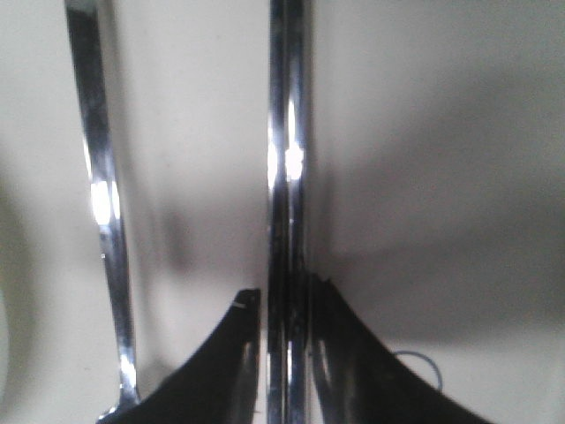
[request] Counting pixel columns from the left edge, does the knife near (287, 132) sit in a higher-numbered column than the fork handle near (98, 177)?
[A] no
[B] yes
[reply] [B] yes
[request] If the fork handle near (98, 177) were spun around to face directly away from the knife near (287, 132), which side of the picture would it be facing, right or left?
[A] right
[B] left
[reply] [B] left
